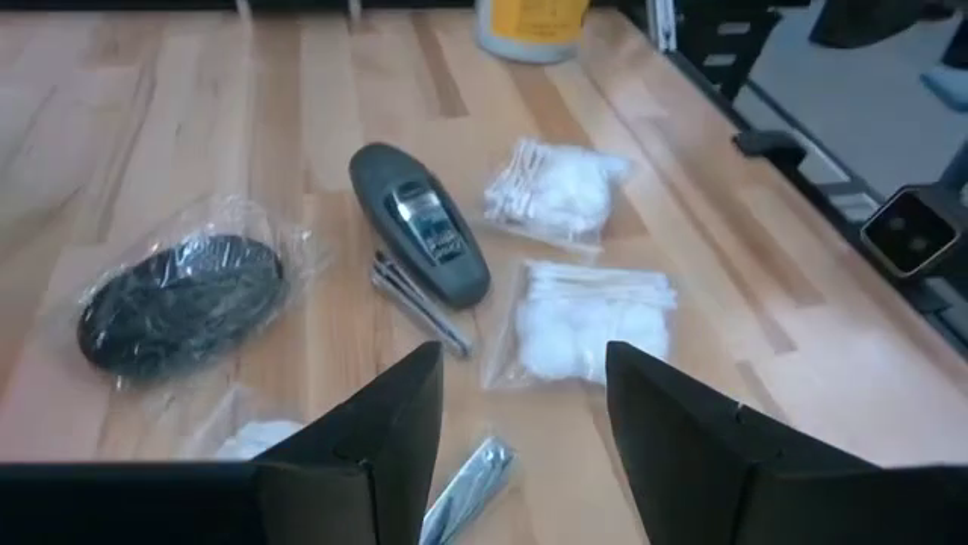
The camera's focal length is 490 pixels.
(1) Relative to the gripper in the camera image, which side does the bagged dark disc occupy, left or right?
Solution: left
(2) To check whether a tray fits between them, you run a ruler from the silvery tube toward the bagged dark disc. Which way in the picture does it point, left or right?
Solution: left
